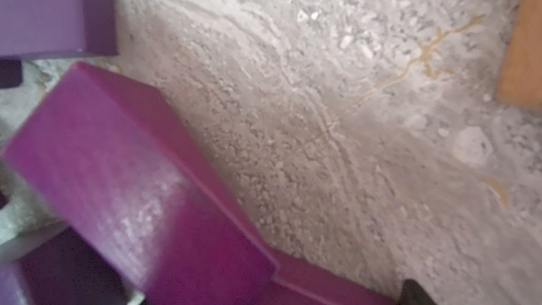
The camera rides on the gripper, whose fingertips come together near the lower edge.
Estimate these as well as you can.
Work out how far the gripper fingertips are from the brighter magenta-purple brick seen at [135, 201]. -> 5.1 cm
